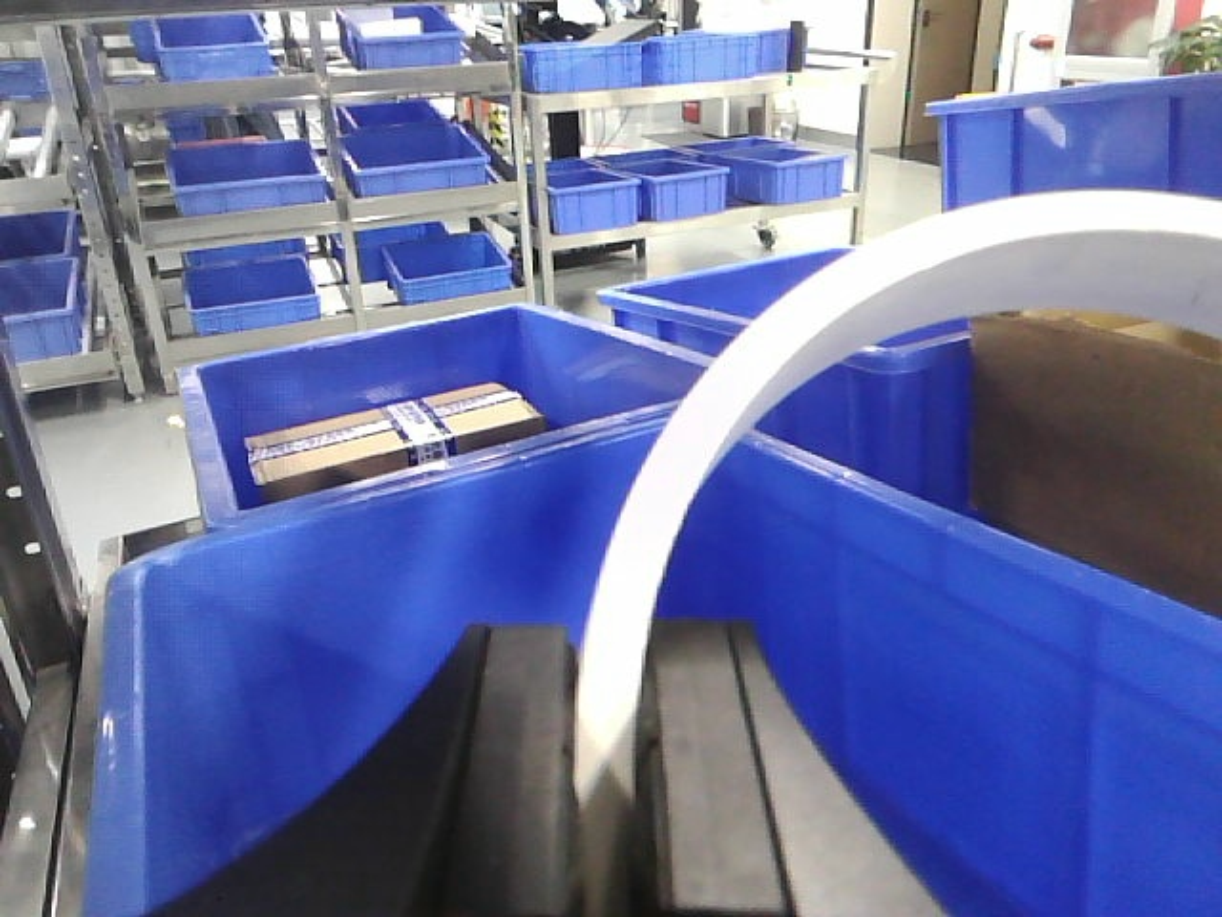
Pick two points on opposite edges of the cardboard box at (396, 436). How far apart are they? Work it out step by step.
Real size ≈ 24.0 cm
Edges: (253, 471), (530, 404)
Size in pixels = √((530 − 253)² + (471 − 404)²) = 285 px
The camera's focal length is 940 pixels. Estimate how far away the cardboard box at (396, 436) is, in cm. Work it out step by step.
Depth = focal length × real size / size in pixels = 940 × 24.0 / 285 = 79.2 cm
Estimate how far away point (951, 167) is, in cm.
108.6
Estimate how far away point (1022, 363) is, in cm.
56.9
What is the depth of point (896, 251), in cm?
11.1
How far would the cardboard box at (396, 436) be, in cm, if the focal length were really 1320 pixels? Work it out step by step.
Depth = focal length × real size / size in pixels = 1320 × 24.0 / 285 = 111.2 cm
